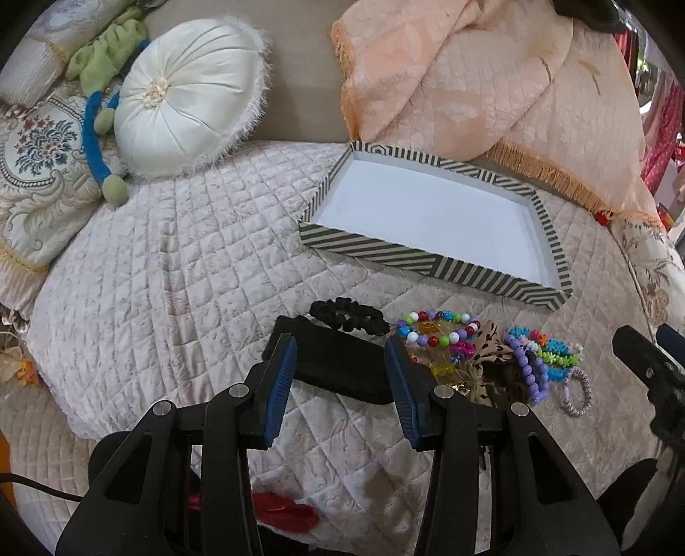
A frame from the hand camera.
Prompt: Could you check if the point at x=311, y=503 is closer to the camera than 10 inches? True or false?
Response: True.

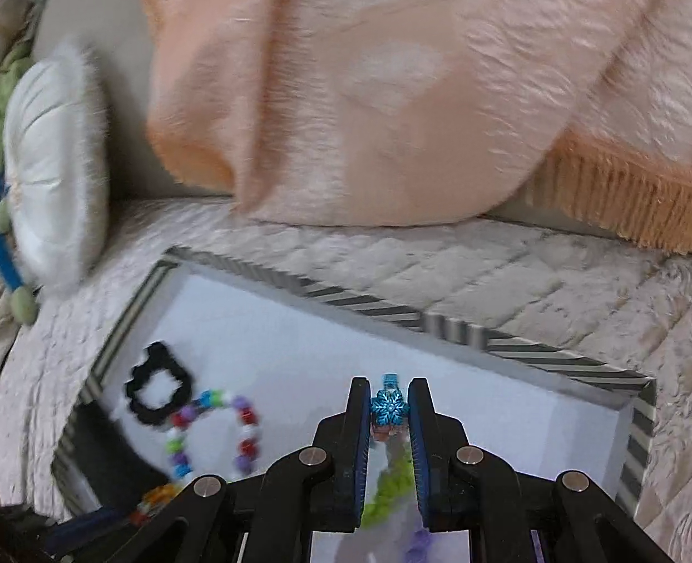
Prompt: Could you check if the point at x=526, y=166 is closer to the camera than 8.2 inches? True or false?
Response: True.

